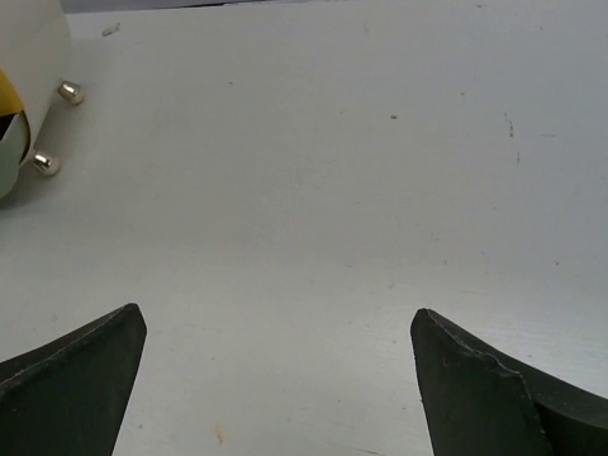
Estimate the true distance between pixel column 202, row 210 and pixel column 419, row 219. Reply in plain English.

About 205 mm apart.

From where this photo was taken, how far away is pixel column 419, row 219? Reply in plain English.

Estimated at 426 mm.

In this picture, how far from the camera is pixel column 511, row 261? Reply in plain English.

Approximately 386 mm.

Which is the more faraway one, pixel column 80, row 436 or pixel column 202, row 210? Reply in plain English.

Pixel column 202, row 210 sits farther back.

